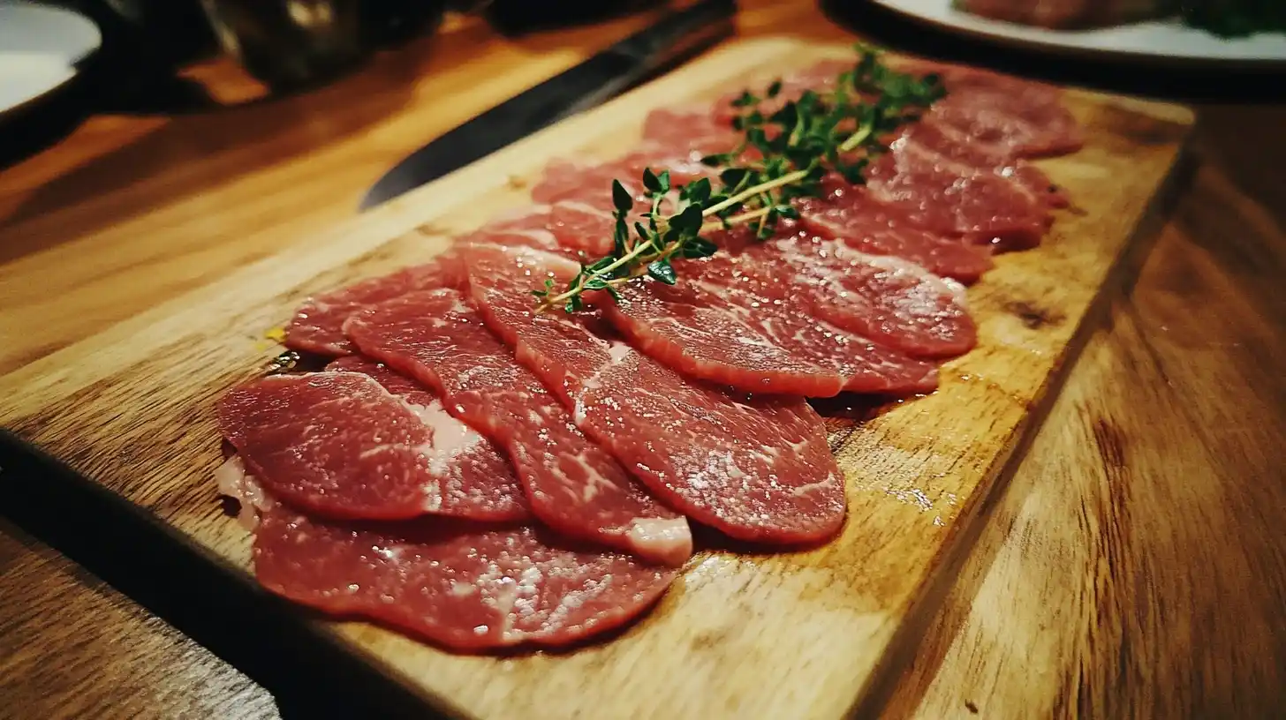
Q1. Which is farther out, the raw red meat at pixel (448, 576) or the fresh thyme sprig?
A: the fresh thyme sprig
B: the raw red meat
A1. A: the fresh thyme sprig

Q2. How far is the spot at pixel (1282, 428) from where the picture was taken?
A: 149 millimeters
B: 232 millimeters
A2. B: 232 millimeters

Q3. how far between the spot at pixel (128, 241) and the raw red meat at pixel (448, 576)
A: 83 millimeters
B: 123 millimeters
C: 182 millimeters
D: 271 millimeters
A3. C: 182 millimeters

